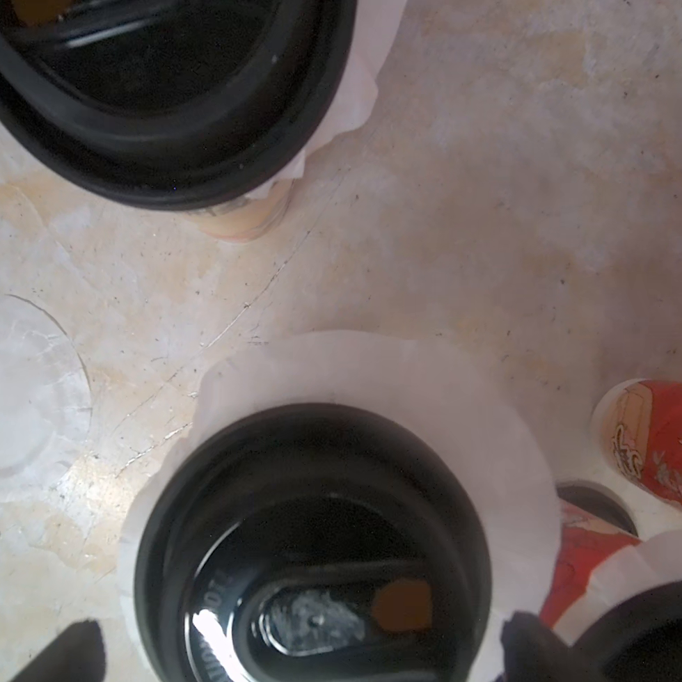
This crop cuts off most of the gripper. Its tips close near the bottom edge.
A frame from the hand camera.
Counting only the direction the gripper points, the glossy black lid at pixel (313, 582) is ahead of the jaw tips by 0.013 meters.
